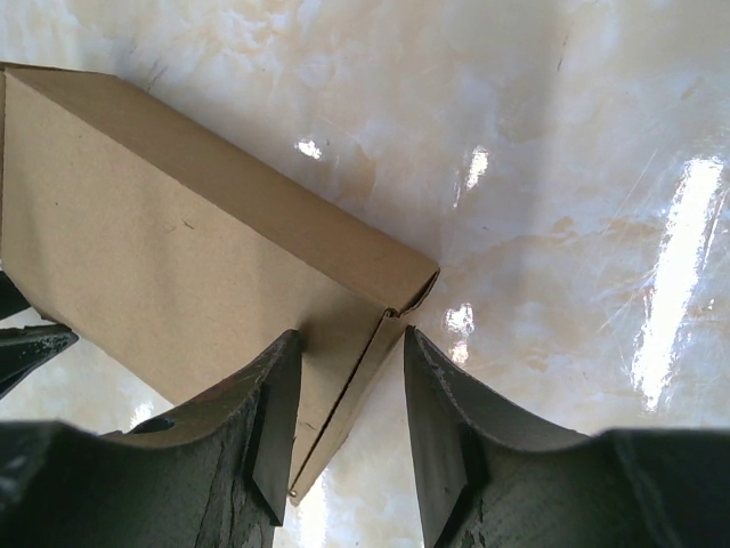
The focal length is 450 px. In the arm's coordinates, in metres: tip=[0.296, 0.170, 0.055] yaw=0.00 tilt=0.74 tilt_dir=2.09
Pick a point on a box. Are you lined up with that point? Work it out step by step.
Box: at (151, 236)
Going straight down, the gripper lands at: (353, 338)
Error right in the image ~ -0.075 m
Error up in the image ~ 0.030 m
Image right, in the arm's axes = (cos(yaw), sin(yaw)) = (cos(0.00), sin(0.00)) = (1.000, 0.000)
Image up, in the arm's axes = (-sin(yaw), cos(yaw)) = (0.000, 1.000)
Move = error right * image right + error up * image up = -0.075 * (1.000, 0.000) + 0.030 * (0.000, 1.000) = (-0.075, 0.030) m
Goal = tip + move = (0.296, 0.170) + (-0.075, 0.030) = (0.221, 0.200) m
Distance to move = sqrt((-0.075)**2 + 0.030**2) = 0.081 m
Lined up (within 0.02 m)? 0.081 >= 0.02, so no
